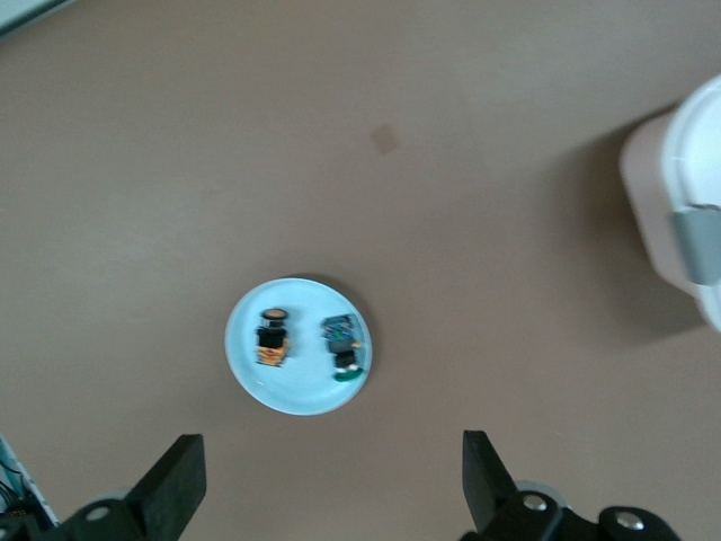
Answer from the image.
The in-plane displacement between the gripper axis and the grey clip amounts to 27.1 cm right and 9.3 cm up.
The grey clip appears at a camera distance of 34.7 cm.
From the viewpoint of this photo, the orange switch is 53.8 cm away.
With respect to the gripper tips, the lateral displacement of the orange switch is 10.5 cm left.
